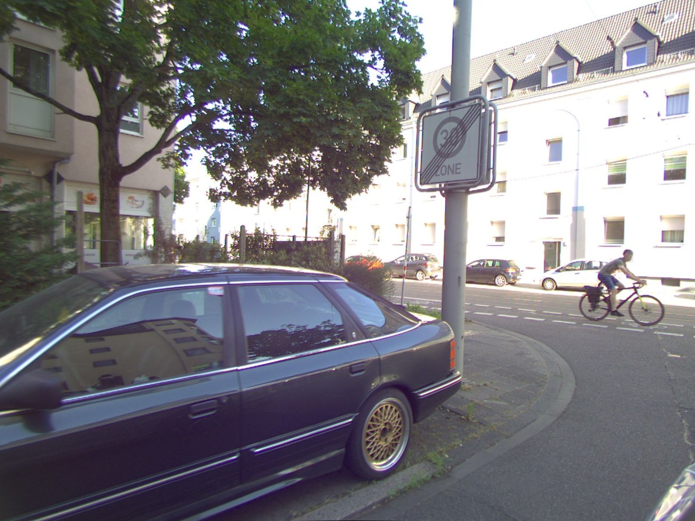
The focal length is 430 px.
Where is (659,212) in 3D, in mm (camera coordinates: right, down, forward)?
(15625, -2287, 21420)

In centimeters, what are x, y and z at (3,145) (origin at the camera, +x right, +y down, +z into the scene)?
(-865, -279, 1089)

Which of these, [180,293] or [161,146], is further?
[161,146]

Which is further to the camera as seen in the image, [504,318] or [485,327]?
[504,318]

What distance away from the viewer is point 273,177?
11.6 metres

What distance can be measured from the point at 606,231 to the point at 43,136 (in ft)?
81.6

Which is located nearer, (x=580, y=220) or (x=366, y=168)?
(x=366, y=168)

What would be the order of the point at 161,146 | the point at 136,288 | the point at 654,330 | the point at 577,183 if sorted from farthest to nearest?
the point at 577,183 > the point at 654,330 > the point at 161,146 > the point at 136,288

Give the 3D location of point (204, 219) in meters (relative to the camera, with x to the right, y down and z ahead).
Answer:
(-22.27, -6.13, 67.58)

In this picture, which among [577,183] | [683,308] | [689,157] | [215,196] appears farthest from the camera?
[577,183]

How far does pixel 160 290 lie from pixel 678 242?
83.1 feet

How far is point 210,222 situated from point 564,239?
53.9 metres

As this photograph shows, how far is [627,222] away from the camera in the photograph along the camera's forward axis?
889 inches

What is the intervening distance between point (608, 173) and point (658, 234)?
3.98 m

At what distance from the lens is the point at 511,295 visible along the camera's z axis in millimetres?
16189

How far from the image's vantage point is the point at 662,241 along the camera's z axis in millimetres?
21362

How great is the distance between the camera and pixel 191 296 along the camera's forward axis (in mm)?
2291

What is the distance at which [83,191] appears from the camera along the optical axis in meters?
5.17

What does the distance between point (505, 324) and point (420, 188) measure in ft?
19.2

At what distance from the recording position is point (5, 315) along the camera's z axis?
94.1 inches

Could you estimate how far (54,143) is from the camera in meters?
11.1

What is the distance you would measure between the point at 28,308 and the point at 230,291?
1067mm

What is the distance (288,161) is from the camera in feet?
37.4
